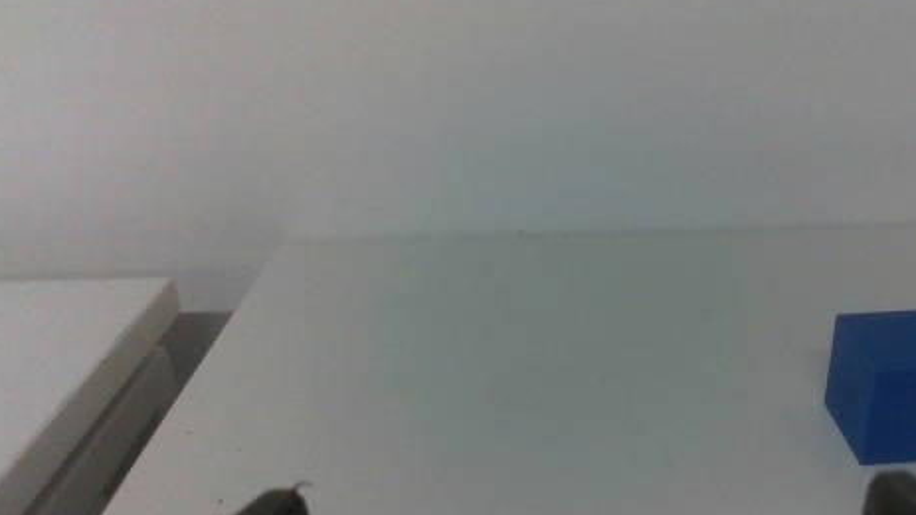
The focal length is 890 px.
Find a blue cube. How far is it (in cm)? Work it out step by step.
Location: (907, 379)
Edge pixels: (903, 310), (912, 461)
Apparent span = √((912 − 903)² + (461 − 310)²) = 151 px
Physical span ≈ 6.9 cm
Distance = focal length × physical span ÷ apparent span = 890 × 6.9 ÷ 151 = 40.7 cm
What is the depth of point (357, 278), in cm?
58.4
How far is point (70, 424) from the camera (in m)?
0.462
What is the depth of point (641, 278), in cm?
57.0
